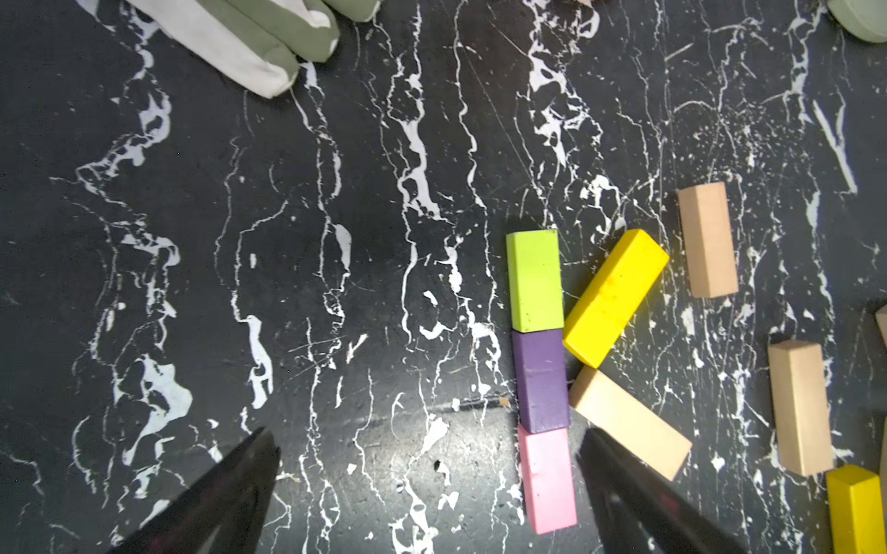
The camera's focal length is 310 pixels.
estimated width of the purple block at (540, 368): 0.031 meters
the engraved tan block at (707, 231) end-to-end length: 0.075 meters
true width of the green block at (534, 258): 0.033 meters
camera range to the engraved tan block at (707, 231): 0.219 meters
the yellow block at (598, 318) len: 0.092 meters
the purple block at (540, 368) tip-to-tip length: 0.060 meters
